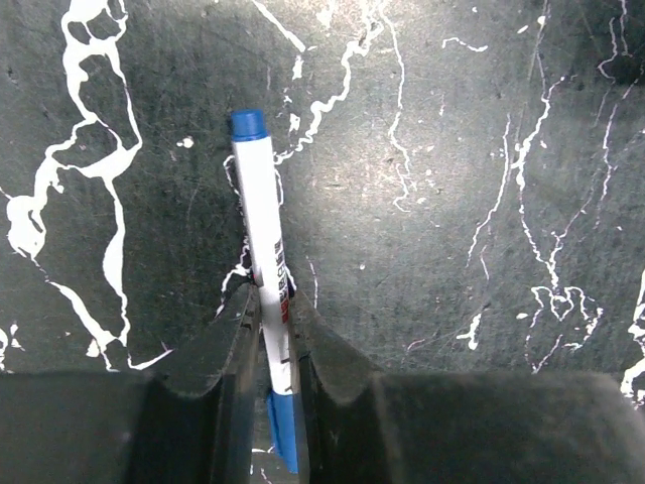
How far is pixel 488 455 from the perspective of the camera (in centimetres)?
3.1

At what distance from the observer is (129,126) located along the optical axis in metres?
0.120

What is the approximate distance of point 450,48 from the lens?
12.7 cm

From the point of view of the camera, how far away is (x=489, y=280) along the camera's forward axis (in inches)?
6.40

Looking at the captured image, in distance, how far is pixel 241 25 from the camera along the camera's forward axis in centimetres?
11.5

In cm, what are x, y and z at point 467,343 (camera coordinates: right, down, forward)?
(5.5, 3.9, 17.3)

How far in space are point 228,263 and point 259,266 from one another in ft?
0.042

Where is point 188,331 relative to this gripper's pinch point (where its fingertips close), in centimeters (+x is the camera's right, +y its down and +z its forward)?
(-3.0, 1.3, 0.2)

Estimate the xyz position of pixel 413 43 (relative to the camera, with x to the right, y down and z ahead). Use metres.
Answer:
(0.025, -0.055, 0.124)

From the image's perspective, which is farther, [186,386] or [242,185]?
[242,185]

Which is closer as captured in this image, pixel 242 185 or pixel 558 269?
pixel 242 185

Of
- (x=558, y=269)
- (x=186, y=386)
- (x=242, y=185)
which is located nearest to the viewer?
(x=186, y=386)

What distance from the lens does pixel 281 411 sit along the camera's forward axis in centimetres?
16.4

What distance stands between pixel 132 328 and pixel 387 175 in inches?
3.97

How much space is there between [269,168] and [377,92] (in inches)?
1.51

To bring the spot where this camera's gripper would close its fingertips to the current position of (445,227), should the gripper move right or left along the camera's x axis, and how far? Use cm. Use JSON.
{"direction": "right", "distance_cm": 5.8}

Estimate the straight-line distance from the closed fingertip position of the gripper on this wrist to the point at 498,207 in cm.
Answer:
8.1

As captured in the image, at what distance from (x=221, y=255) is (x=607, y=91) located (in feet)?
0.424

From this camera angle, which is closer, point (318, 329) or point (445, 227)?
point (318, 329)

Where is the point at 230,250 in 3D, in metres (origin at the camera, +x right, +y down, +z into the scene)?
(-0.030, 0.003, 0.141)

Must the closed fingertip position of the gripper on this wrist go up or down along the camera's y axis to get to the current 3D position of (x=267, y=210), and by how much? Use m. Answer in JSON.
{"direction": "up", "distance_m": 0.028}

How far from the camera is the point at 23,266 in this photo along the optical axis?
0.131 m

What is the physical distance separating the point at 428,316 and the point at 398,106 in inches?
3.03

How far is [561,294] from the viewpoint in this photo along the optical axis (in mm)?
170

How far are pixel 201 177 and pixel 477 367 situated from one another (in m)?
0.130

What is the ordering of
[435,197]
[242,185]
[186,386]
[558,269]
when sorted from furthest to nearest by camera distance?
[558,269], [435,197], [242,185], [186,386]

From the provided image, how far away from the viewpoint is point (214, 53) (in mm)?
116
